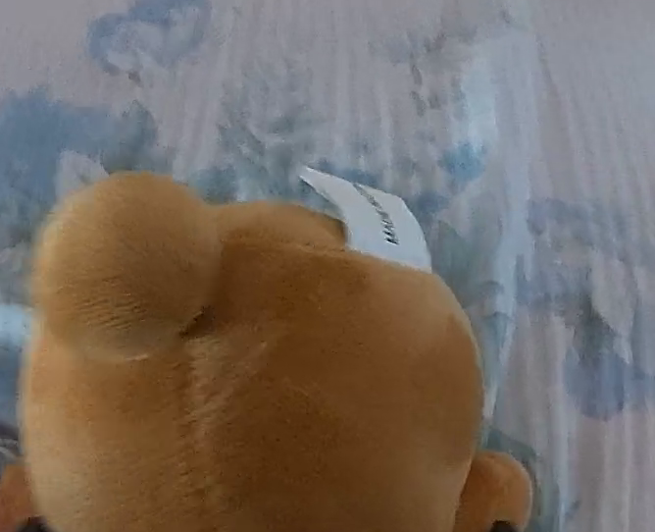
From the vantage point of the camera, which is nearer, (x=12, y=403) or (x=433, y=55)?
(x=12, y=403)

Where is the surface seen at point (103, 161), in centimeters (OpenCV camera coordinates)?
(-8.8, -4.4, 22.7)

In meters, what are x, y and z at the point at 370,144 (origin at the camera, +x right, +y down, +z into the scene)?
(0.016, -0.045, 0.223)

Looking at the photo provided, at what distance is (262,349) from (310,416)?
12 mm

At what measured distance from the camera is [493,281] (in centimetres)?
19.5

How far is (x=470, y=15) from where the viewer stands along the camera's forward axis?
256mm

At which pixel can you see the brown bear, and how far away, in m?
[254, 479], 0.085 m

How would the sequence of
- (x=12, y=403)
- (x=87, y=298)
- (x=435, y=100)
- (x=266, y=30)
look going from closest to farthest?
(x=87, y=298)
(x=12, y=403)
(x=435, y=100)
(x=266, y=30)

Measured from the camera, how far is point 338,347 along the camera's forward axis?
0.302 ft

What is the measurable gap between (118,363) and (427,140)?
6.48 inches

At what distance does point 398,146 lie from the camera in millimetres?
222

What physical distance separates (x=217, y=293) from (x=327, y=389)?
2.2 centimetres

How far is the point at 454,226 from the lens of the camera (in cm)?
20.6

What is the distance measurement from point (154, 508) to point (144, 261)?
38 mm

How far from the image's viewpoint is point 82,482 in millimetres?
86

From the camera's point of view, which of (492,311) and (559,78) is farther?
(559,78)

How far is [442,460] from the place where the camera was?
96mm

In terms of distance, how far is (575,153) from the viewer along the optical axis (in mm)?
219
